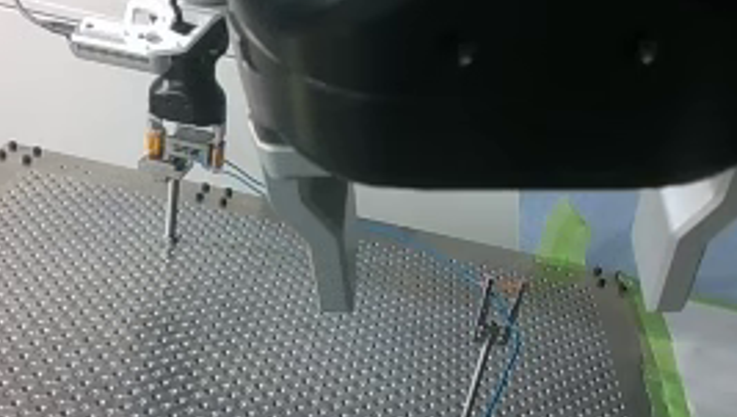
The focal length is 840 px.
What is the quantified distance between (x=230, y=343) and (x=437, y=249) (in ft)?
1.137

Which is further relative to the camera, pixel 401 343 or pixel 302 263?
pixel 302 263

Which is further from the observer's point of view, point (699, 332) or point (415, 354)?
point (699, 332)

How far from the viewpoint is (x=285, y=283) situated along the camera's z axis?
0.931 meters

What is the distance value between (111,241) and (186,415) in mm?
296

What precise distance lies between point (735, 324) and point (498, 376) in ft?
1.313

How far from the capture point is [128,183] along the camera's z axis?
1.073 m

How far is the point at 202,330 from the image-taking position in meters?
0.827

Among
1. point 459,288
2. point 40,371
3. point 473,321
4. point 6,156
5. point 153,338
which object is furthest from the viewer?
point 6,156

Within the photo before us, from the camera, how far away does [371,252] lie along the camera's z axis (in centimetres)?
103.3

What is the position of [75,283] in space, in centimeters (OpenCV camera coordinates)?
(-29.1, 7.6, 86.4)

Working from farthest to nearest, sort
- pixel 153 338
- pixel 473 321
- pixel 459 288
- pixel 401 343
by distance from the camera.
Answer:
pixel 459 288, pixel 473 321, pixel 401 343, pixel 153 338

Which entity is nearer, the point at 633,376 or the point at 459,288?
the point at 633,376

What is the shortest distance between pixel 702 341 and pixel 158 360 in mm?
640

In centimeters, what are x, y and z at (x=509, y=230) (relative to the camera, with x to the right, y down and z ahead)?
(26.0, 4.0, 153.5)

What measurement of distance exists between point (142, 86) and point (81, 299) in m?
0.773

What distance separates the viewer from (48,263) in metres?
0.886

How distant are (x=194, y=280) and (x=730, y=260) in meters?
0.789

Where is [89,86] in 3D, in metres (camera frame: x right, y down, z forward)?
(-0.489, -0.212, 1.547)

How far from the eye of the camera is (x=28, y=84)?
1554 millimetres

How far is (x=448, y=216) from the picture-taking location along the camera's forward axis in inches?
60.99

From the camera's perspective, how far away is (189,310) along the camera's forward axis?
2.796ft

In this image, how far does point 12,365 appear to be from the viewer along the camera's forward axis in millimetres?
736
